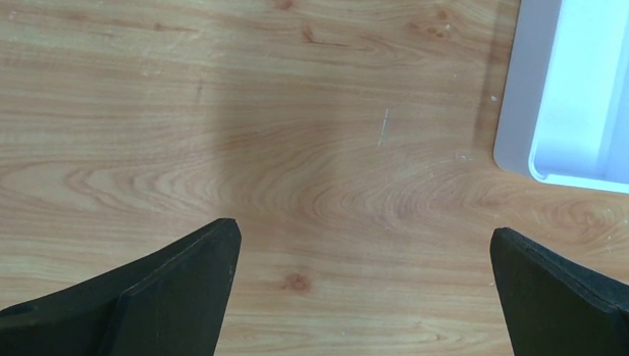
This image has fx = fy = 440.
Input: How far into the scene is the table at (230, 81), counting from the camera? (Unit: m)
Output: Around 0.241 m
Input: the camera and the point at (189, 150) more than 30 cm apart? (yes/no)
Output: No
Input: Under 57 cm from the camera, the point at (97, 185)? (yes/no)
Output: Yes
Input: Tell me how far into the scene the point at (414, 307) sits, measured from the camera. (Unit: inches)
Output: Around 10.8 in
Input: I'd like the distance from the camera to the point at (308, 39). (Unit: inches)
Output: Around 9.5 in
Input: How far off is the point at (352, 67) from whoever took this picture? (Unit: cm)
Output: Around 24.6 cm
